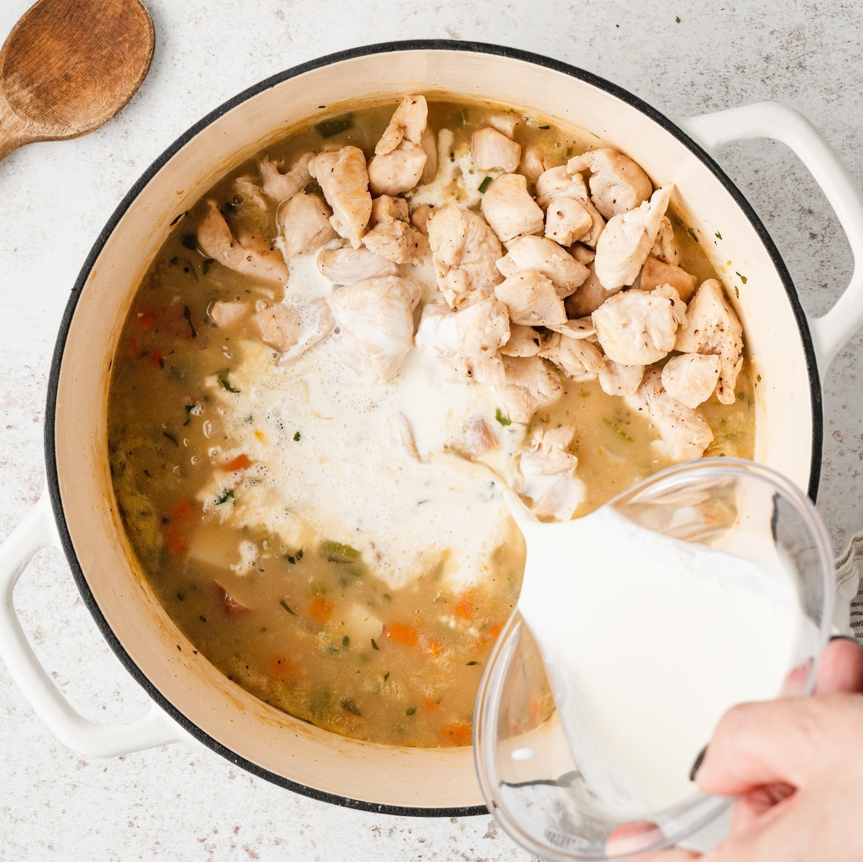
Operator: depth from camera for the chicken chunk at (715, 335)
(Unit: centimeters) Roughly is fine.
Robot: I'd estimate 42 cm.
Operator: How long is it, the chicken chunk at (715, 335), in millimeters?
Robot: I'd guess 43 mm.
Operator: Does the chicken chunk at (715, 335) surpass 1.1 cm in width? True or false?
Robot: true
